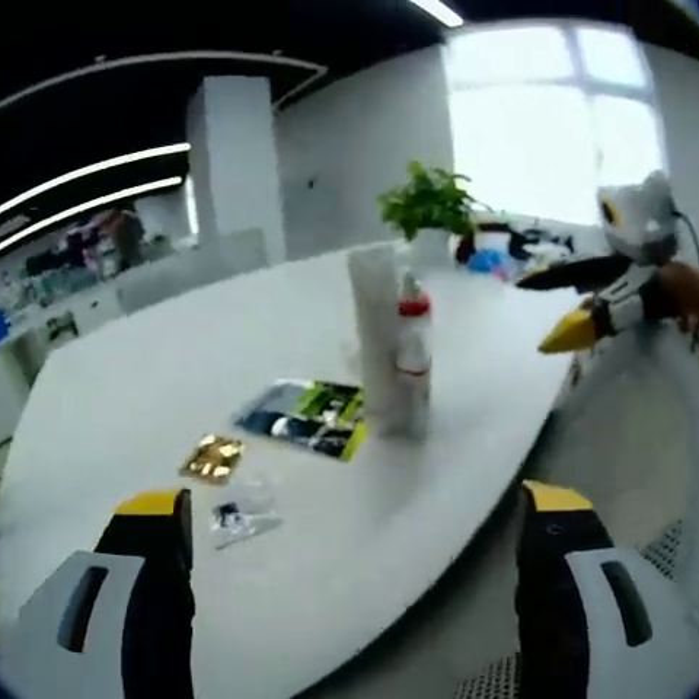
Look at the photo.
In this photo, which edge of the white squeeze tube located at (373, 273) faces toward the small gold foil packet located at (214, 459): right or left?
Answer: left
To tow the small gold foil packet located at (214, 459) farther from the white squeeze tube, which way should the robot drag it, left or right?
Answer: left
